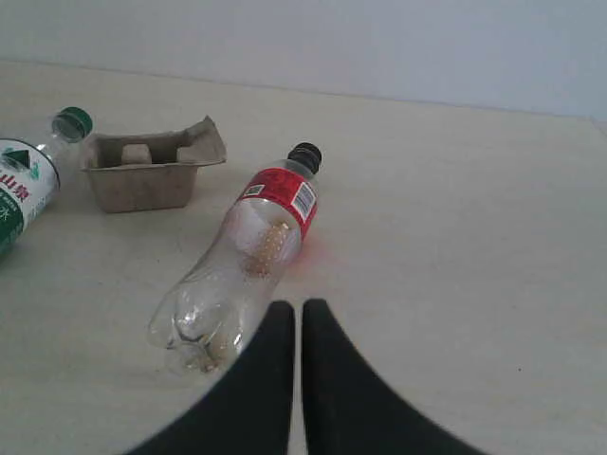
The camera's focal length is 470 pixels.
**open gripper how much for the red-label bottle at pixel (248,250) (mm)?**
~58 millimeters

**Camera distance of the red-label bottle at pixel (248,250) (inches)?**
~12.9 inches

